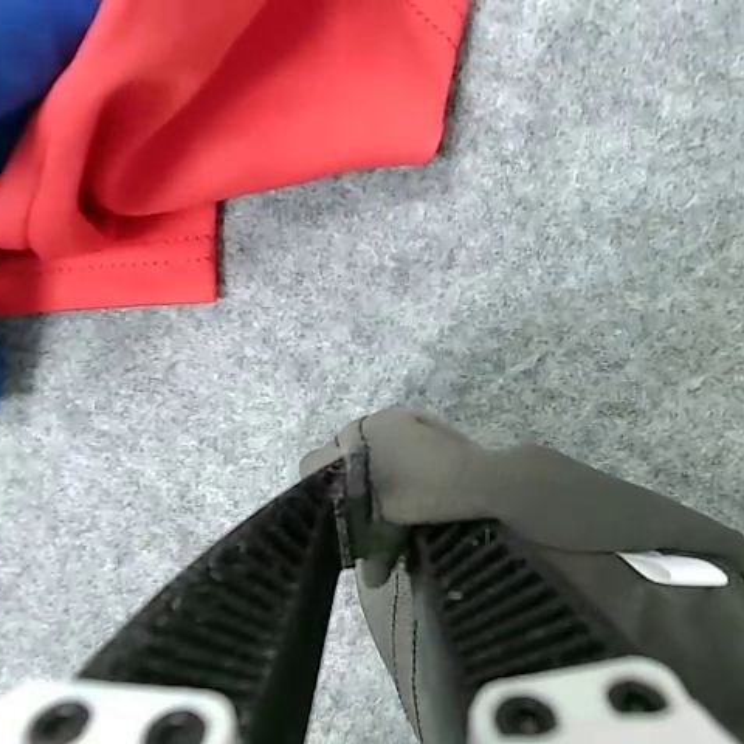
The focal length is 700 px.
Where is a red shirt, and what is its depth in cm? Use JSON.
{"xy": [191, 104], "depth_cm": 15.5}
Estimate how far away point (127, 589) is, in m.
0.208
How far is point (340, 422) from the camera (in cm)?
19.8
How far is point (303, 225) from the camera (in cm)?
19.0
